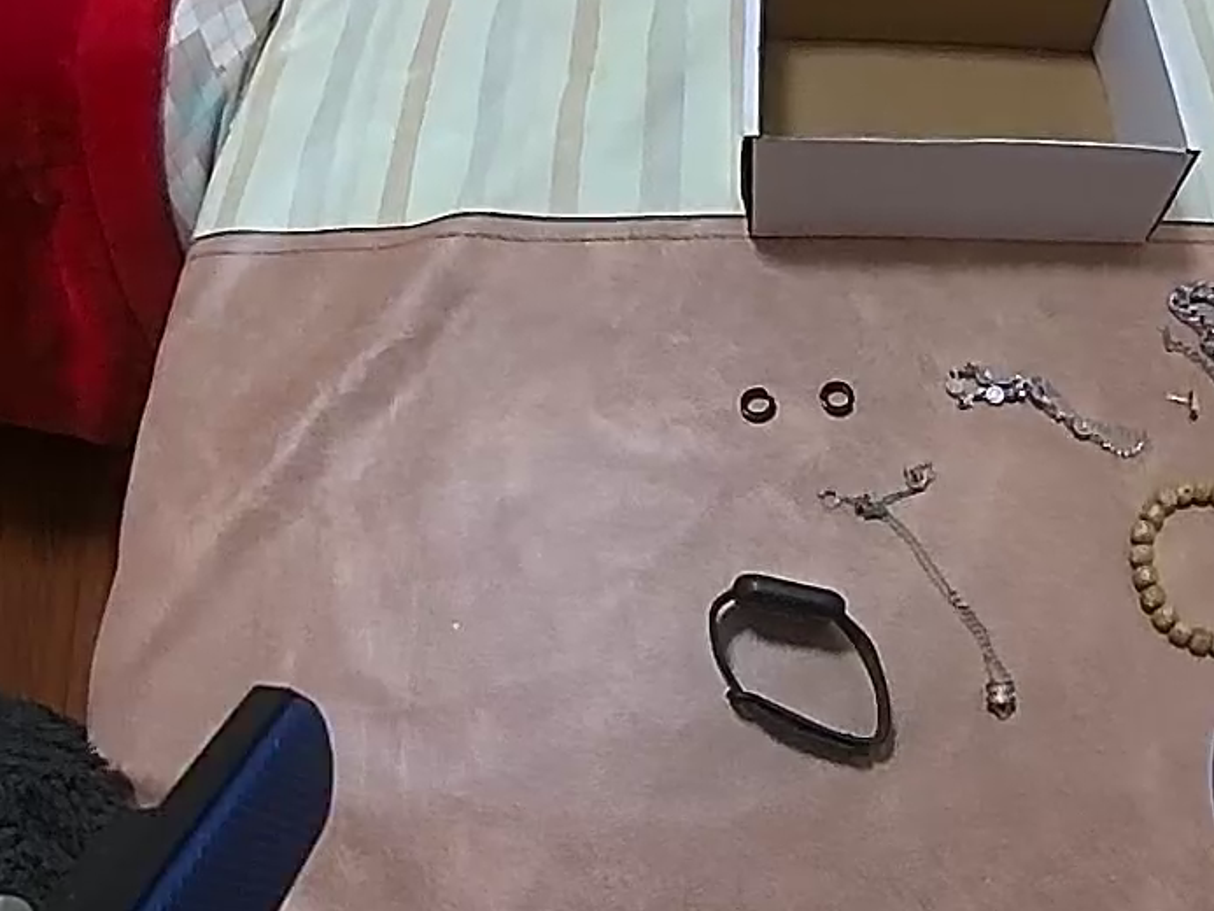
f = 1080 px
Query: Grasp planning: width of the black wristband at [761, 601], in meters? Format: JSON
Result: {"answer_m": 0.057}
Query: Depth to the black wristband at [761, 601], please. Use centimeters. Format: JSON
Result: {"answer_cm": 38.0}
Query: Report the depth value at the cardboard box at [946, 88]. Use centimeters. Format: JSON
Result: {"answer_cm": 49.5}
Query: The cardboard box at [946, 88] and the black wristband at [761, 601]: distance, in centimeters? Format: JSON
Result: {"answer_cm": 26.2}
